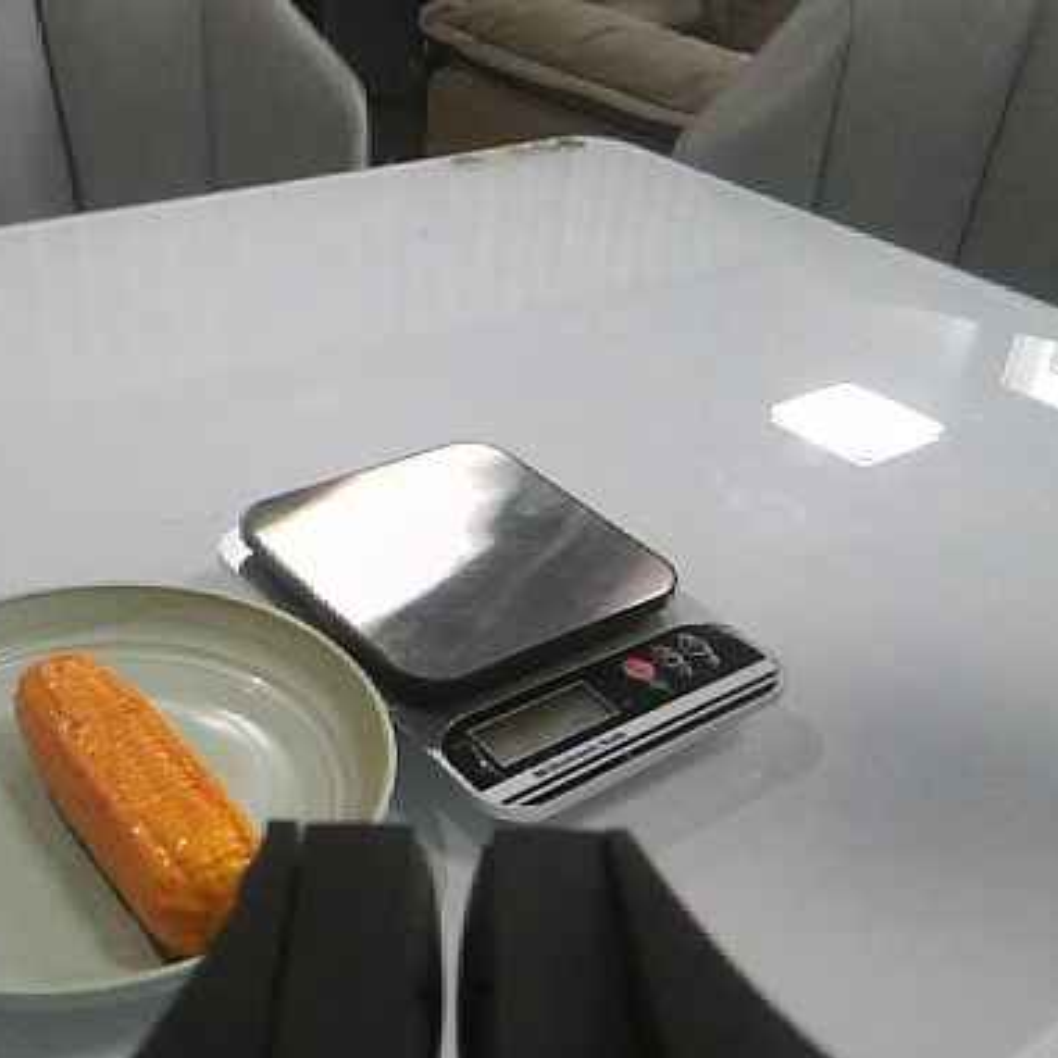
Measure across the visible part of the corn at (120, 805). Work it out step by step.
Physical size ≈ 4.2 cm
Endpoints: (79, 837), (193, 752)
Apparent size = √((193 − 79)² + (837 − 752)²) = 142 px
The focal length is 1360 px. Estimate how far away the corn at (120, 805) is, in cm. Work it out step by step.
Distance = focal length × physical size ÷ apparent size = 1360 × 4.2 ÷ 142 = 40.2 cm
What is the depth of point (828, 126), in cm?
115.4
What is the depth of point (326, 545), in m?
0.540
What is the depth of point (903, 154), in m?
1.147
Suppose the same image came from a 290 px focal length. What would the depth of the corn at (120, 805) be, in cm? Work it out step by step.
Distance = focal length × physical size ÷ apparent size = 290 × 4.2 ÷ 142 = 8.6 cm
